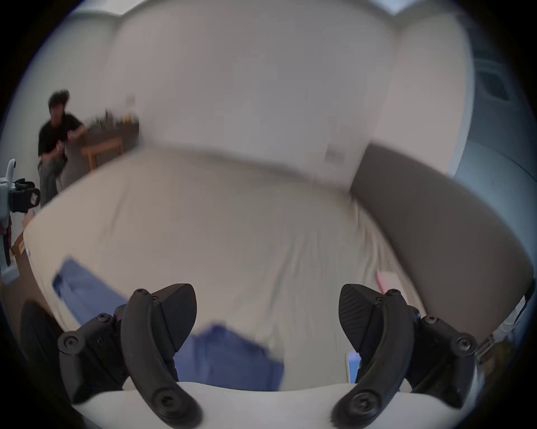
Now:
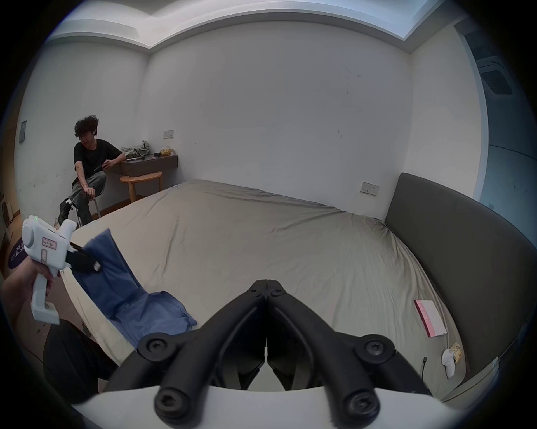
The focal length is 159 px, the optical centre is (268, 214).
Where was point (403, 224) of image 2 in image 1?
[368, 194]
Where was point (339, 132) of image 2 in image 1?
[305, 96]
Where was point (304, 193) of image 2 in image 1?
[265, 156]
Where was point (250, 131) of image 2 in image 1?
[211, 92]
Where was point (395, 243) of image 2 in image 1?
[358, 213]
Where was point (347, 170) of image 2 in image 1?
[311, 135]
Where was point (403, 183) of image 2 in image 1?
[372, 152]
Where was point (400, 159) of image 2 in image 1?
[370, 129]
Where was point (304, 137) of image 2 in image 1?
[267, 99]
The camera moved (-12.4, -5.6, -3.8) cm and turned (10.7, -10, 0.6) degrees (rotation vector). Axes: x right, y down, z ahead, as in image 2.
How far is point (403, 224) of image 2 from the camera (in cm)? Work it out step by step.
Match in image 1: (368, 194)
Lens distortion: too large to triangulate
Estimated depth ≈ 93.7 cm
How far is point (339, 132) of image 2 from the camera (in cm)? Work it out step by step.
Match in image 1: (305, 96)
Lens distortion: too large to triangulate
Estimated depth ≈ 112.6 cm
